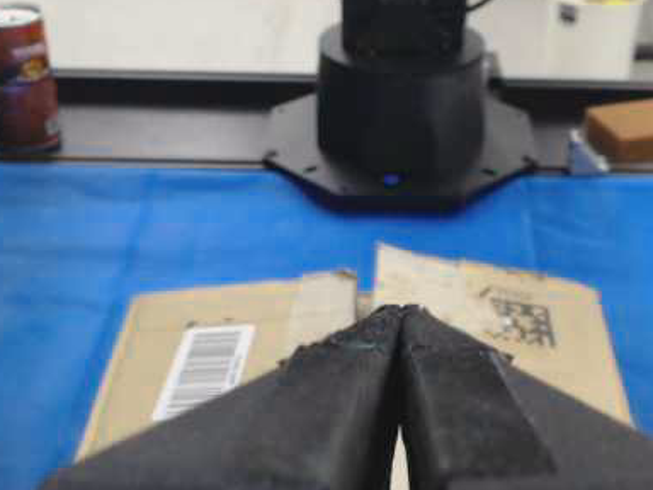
The distance from the camera to the can located at (22, 75) is eighty-five centimetres.
Looking through the camera, the spot at pixel (310, 80) is about ninety-two centimetres away.
Between the spot at pixel (204, 147) and the spot at pixel (94, 319), the one lying at greater depth is the spot at pixel (204, 147).
The range from the camera to the spot at pixel (497, 205) is seventy-four centimetres.
The difference in camera distance, the spot at pixel (541, 113) minus the spot at pixel (354, 85), is fifteen centimetres.
